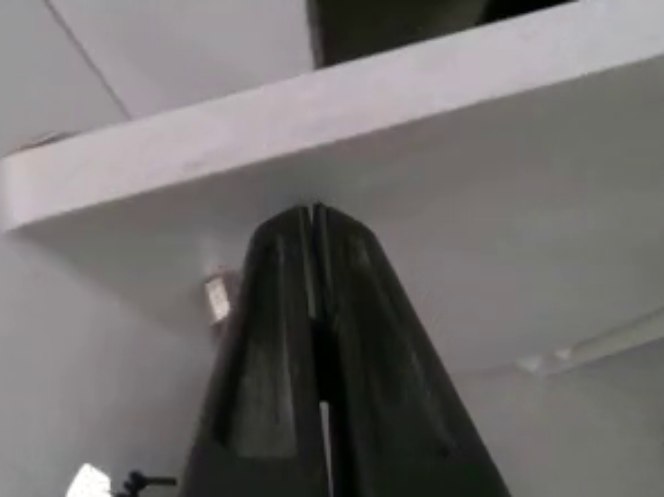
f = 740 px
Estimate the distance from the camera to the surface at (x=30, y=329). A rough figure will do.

100 centimeters.

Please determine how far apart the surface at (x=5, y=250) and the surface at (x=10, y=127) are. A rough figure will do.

20 centimeters.

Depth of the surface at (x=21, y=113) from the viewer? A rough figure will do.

109 centimeters.

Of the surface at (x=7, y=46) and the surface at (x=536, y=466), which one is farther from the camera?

The surface at (x=7, y=46).

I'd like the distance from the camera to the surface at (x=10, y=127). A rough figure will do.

108 centimeters.

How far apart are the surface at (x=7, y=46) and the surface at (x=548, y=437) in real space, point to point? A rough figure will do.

97 centimeters.

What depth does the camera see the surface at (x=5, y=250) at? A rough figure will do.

103 centimeters.

